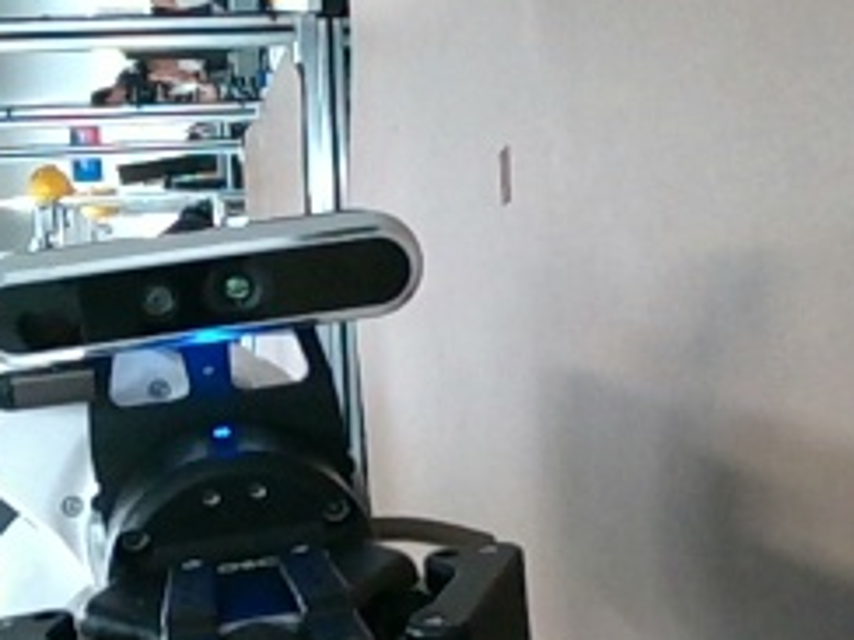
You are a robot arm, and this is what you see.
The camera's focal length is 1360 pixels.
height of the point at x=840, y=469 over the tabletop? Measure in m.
Approx. 0.000m
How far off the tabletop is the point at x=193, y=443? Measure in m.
Approx. 0.166m
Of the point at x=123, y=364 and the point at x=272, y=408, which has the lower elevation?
The point at x=272, y=408
